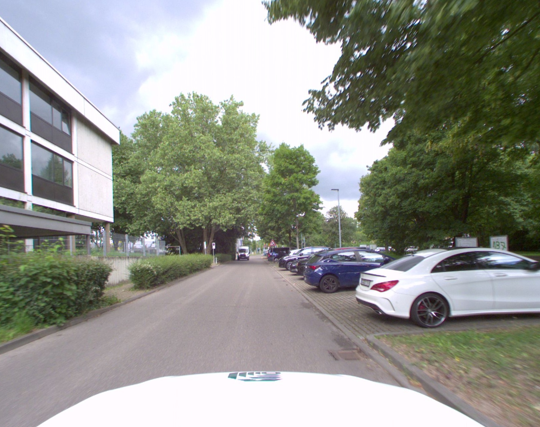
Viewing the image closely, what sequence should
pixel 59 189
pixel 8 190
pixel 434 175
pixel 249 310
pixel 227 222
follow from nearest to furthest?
1. pixel 249 310
2. pixel 8 190
3. pixel 59 189
4. pixel 434 175
5. pixel 227 222

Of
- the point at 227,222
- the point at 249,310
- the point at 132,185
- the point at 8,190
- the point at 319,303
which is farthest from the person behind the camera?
the point at 132,185

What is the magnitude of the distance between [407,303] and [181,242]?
43.0 metres

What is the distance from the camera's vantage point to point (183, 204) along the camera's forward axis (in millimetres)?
36082

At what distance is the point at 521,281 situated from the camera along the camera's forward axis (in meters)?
6.11

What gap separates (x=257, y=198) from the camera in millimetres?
36906

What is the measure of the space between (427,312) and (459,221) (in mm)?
20861

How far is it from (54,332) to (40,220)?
2836 millimetres

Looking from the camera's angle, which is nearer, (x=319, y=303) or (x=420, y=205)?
(x=319, y=303)

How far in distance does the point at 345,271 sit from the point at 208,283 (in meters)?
7.44

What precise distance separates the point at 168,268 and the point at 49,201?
6274 mm

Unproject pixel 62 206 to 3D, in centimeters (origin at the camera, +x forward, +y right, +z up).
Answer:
(1540, -1026, 31)

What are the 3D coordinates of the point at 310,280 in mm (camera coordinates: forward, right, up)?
(11238, 1400, -2325)

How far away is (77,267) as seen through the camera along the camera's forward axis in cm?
694

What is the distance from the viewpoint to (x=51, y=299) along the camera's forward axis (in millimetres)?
5967

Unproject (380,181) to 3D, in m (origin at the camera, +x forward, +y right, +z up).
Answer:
(30.40, 9.87, 2.71)

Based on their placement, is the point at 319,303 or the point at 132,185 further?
the point at 132,185

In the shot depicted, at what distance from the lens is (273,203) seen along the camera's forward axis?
30.9m

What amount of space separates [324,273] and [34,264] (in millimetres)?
8332

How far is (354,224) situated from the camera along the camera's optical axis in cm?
5218

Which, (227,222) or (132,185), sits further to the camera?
(132,185)

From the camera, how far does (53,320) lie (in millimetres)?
6112

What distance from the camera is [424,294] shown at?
19.6 ft
